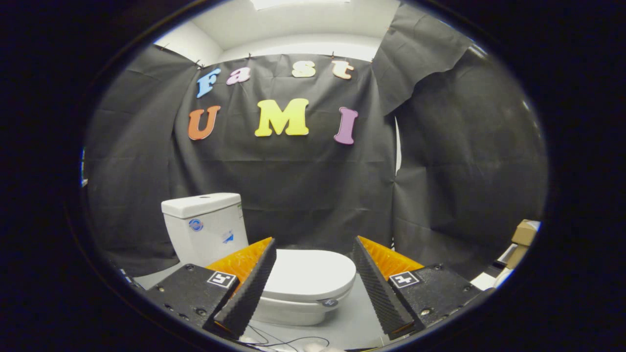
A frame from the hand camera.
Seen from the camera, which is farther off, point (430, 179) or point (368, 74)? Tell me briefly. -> Point (368, 74) is more distant.
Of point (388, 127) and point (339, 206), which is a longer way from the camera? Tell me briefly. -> Point (339, 206), I'd say.
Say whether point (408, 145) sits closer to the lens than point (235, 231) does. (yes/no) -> no
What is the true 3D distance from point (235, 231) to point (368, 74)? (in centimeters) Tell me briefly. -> That's roughly 157.6 cm.
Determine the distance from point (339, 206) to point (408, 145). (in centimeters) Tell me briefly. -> Around 69.2 cm, point to point.
